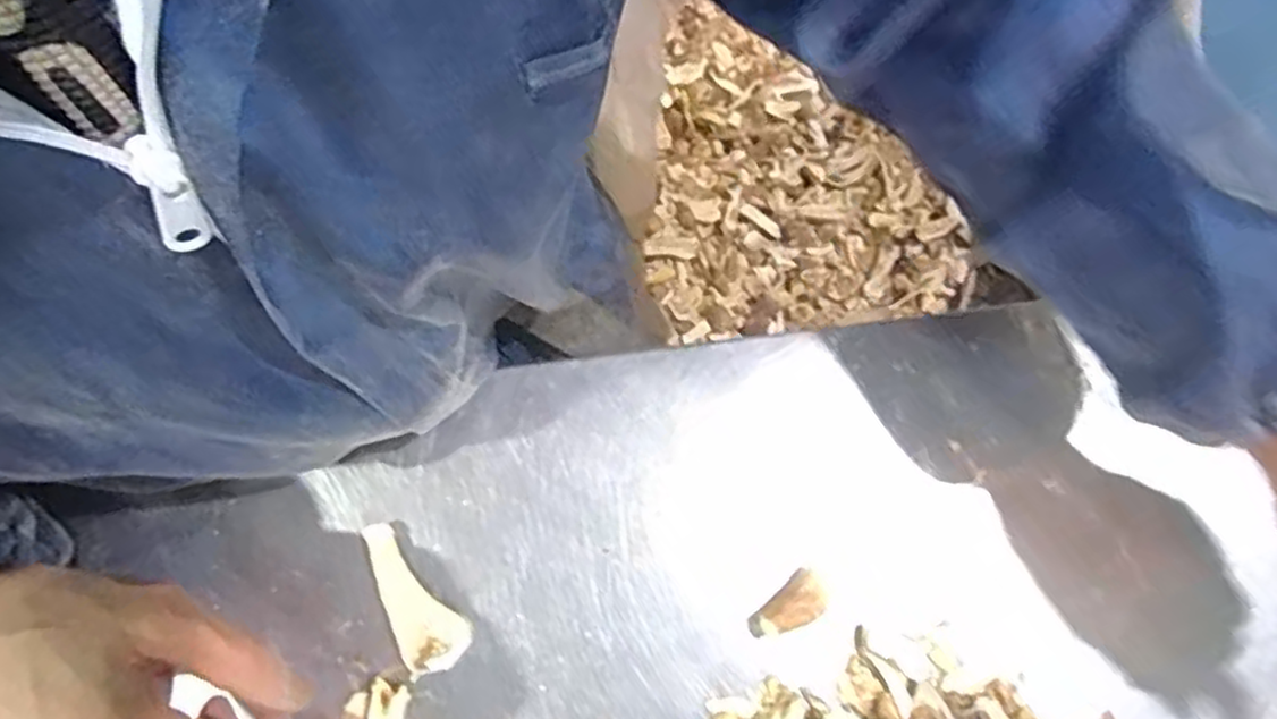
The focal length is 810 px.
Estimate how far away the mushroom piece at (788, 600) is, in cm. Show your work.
Edges: (755, 637), (819, 574)
Physical size ≈ 3.9 cm
Size in pixels = √((819 - 755)² + (637 - 574)²) = 90 px
Distance from the camera = focal length · physical size / size in pixels = 810 · 3.9 / 90 = 35.1 cm
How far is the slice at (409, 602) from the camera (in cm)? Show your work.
Edges: (385, 523), (438, 672)
Physical size ≈ 6.8 cm
Size in pixels = √((438 - 385)² + (672 - 523)²) = 158 px
Distance from the camera = focal length · physical size / size in pixels = 810 · 6.8 / 158 = 34.9 cm
